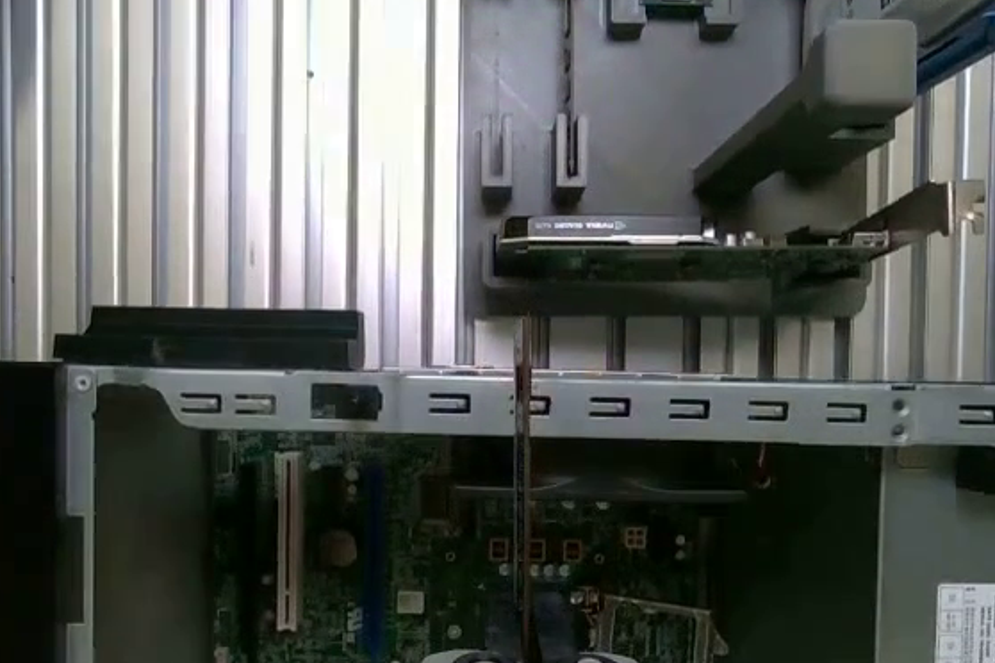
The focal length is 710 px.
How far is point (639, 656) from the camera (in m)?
0.356
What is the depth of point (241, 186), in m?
0.358
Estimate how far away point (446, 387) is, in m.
0.194
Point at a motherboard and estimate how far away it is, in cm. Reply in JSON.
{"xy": [361, 551], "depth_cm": 35.4}
